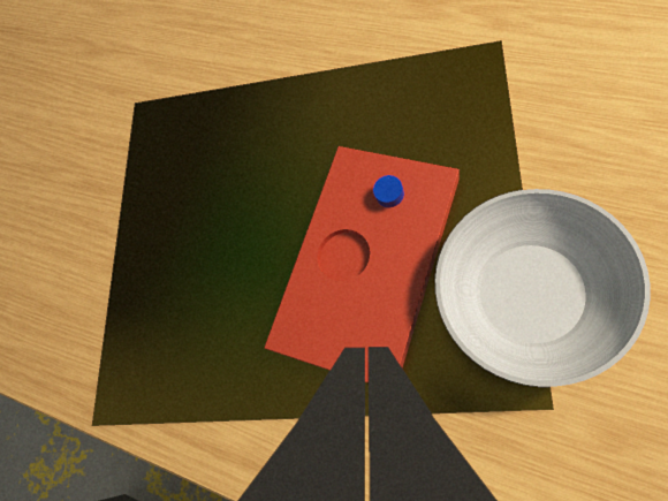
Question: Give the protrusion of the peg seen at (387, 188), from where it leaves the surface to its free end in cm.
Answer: approx. 1.0 centimetres

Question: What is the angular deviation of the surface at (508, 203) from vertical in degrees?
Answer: approx. 30°

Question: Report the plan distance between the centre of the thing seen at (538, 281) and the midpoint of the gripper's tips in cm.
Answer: approx. 10.0 centimetres

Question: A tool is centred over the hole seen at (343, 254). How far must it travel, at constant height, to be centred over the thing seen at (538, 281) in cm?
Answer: approx. 13.7 centimetres

